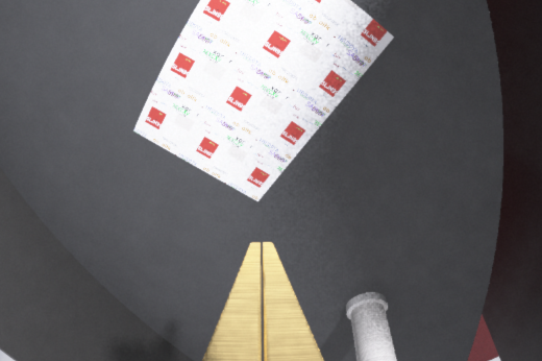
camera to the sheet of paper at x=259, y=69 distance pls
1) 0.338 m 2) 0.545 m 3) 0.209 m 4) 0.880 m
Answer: 1
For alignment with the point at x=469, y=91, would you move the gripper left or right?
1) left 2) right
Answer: 2
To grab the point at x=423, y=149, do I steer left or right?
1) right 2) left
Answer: 1
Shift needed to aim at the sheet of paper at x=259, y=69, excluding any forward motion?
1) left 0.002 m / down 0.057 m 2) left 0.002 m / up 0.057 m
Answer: 2
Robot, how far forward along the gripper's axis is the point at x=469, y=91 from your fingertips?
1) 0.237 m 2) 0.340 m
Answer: 1
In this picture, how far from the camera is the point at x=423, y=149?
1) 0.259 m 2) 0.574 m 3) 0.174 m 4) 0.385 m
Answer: 4
